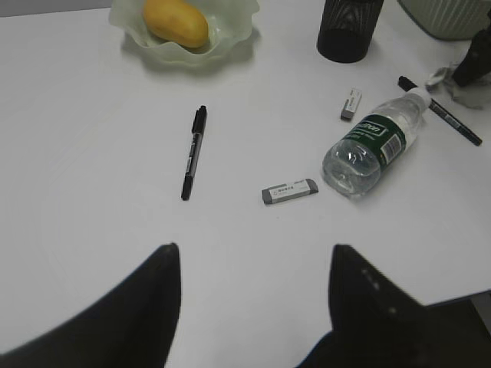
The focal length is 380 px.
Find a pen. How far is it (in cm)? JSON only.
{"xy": [200, 118], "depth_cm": 47.1}
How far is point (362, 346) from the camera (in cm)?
9.0
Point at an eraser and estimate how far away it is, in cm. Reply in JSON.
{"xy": [280, 193], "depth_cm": 41.0}
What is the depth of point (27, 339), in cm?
31.2
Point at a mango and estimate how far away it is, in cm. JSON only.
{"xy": [174, 21], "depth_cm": 52.3}
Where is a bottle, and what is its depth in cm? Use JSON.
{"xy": [355, 162], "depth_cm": 38.7}
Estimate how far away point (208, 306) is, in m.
0.337
